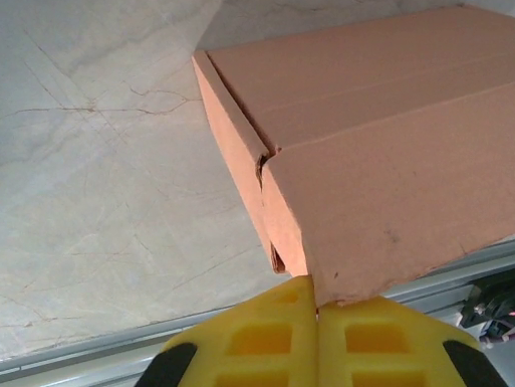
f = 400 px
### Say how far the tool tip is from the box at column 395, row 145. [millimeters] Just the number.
43

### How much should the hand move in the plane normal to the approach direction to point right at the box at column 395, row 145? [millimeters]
right 20 and up 28

